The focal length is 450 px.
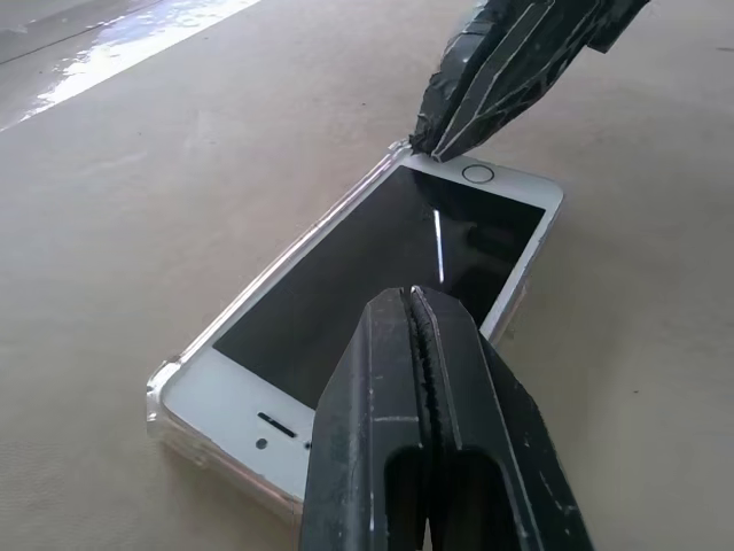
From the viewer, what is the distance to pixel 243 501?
9.0 centimetres

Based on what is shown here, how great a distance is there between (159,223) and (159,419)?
66 mm

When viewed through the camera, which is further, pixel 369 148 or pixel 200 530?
pixel 369 148

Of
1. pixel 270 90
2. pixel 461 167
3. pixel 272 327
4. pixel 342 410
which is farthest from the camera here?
pixel 270 90

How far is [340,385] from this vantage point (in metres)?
0.069

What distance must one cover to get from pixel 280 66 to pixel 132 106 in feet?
0.219

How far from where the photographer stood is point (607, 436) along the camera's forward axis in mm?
103

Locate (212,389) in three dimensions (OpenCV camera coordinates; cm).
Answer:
(-3.4, 2.5, 9.8)

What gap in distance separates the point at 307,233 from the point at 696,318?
0.114 meters

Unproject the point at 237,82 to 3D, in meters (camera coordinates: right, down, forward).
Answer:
(-0.056, -0.084, 0.194)

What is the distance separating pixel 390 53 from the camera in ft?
0.724

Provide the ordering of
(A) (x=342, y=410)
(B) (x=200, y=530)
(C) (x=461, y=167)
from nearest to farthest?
(A) (x=342, y=410) → (B) (x=200, y=530) → (C) (x=461, y=167)

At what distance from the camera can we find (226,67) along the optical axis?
201mm

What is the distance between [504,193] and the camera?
14.0 centimetres

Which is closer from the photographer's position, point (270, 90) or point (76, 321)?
point (76, 321)

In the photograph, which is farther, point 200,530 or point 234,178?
point 234,178

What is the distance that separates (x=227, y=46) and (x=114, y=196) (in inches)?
4.36

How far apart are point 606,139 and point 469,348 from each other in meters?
0.150

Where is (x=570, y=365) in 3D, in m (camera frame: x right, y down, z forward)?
(0.051, 0.022, 0.114)

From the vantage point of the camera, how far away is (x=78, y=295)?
0.118 metres

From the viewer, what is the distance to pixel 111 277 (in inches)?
4.83

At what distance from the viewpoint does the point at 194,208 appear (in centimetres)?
14.2

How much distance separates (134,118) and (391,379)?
160 mm
